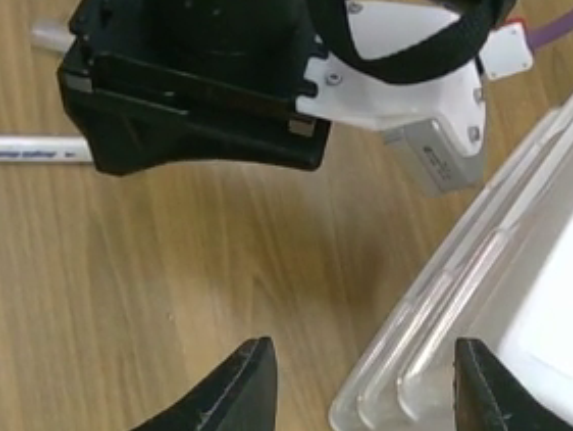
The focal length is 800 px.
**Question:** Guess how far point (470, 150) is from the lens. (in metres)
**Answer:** About 0.291 metres.

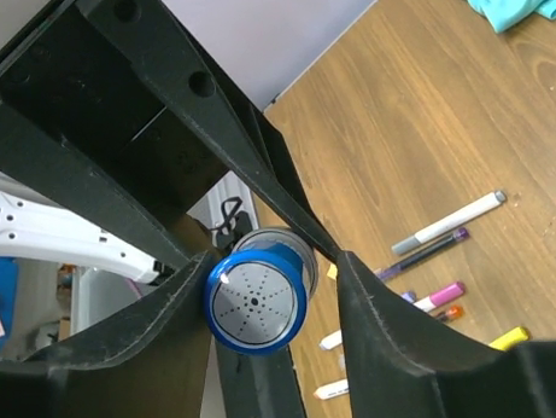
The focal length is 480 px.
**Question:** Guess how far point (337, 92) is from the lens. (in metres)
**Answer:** About 0.641 metres.

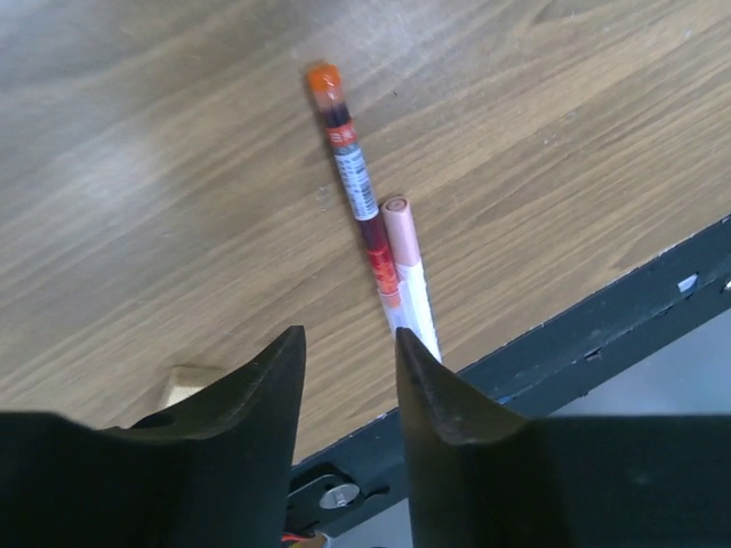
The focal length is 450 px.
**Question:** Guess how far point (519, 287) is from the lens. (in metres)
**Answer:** About 0.258 metres.

